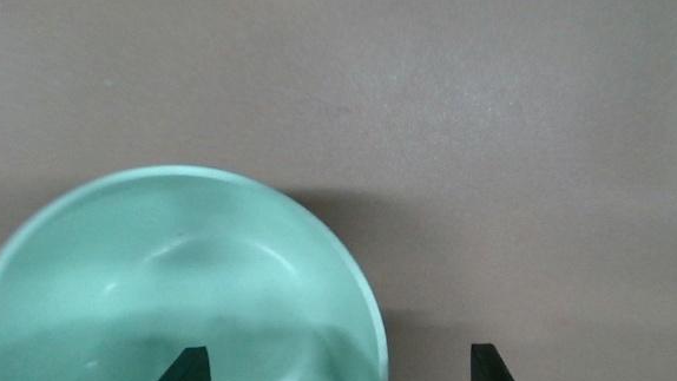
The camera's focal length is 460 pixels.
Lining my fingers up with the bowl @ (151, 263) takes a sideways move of 7.7 centimetres to the left.
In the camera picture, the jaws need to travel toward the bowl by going up.
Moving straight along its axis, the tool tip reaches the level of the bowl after 2.3 centimetres.
